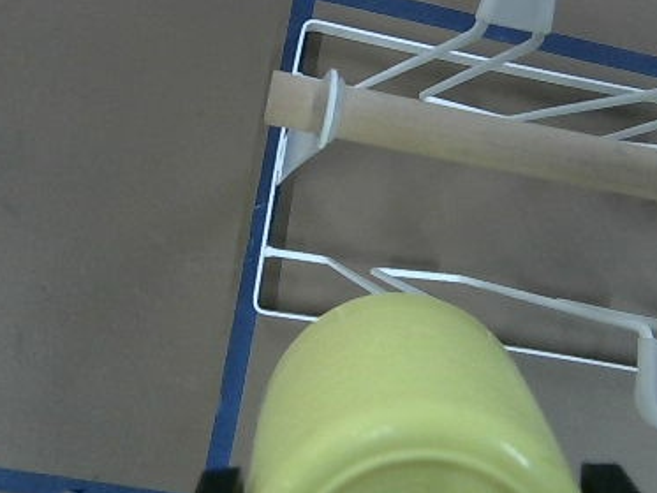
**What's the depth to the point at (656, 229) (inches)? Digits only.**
15.3

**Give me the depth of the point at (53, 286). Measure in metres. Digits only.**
0.358

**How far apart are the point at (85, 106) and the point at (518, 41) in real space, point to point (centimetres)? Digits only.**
20.0

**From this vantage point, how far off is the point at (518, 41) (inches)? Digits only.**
15.0

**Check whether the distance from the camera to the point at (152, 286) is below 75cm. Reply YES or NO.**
YES

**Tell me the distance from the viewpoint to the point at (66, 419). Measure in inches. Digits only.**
14.1

